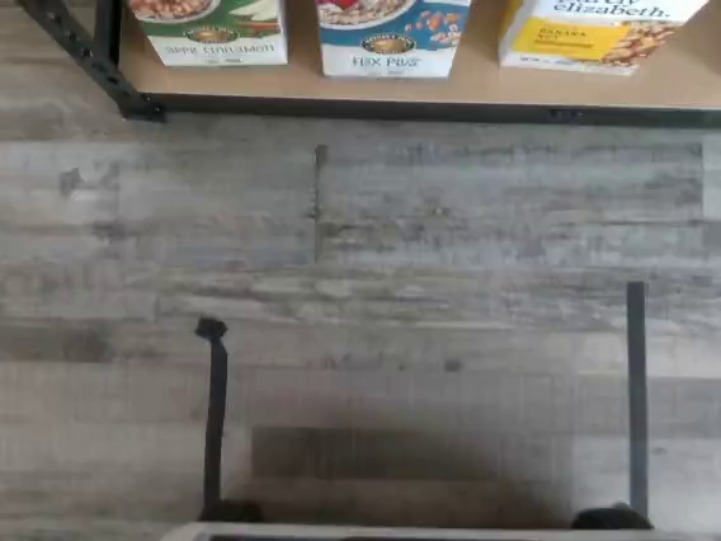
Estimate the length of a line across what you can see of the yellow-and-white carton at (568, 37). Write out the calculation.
Real size ≈ 14.6 cm
Edge pixels: (502, 37), (668, 37)
Size in pixels = 668 - 502 = 166 px
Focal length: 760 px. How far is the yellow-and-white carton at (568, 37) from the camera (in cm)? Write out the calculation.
Distance from the camera = focal length * real size / size in pixels = 760 * 14.6 / 166 = 66.8 cm
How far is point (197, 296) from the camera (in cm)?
86.3
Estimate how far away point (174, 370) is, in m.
0.864
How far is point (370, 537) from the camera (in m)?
0.583
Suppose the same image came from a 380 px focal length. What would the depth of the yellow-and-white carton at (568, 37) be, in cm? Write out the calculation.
Distance from the camera = focal length * real size / size in pixels = 380 * 14.6 / 166 = 33.4 cm
